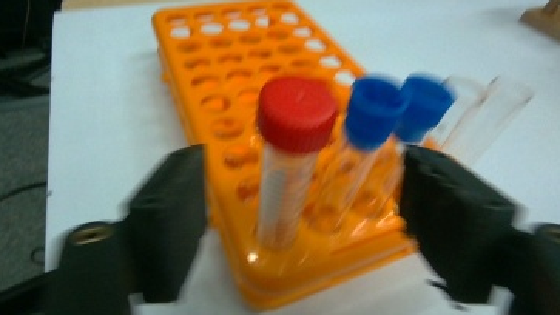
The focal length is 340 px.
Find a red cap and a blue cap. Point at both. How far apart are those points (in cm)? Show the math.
Red cap: pixel (296, 110), depth ~ 8.8 cm
Blue cap: pixel (423, 90), depth ~ 10.7 cm
Difference in the image plane ~ 4.3 cm
Depth difference = 10.7 - 8.8 = 1.9 cm
Distance = sqrt(difference in the image plane**2 + depth difference**2) = sqrt(4.3**2 + 1.9**2) = 4.7 cm
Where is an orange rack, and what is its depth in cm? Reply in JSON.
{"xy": [238, 44], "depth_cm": 24.4}
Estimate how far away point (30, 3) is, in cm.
116.9
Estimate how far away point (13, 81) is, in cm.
115.1
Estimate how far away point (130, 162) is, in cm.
22.4
